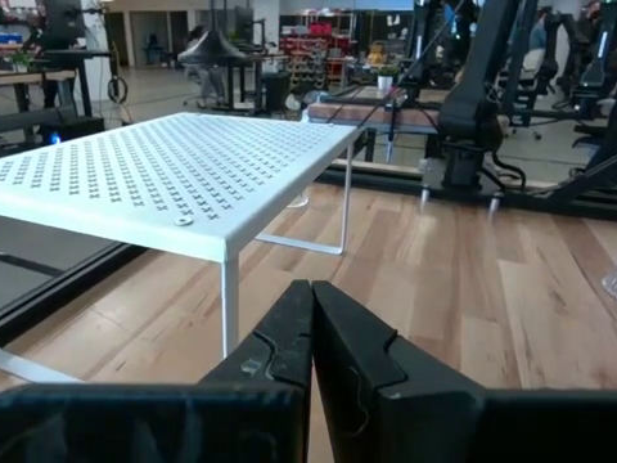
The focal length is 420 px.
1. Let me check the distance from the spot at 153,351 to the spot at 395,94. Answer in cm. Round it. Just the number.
172
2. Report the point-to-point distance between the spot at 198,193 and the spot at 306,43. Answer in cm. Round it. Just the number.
491
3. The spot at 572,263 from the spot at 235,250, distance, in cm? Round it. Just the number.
50
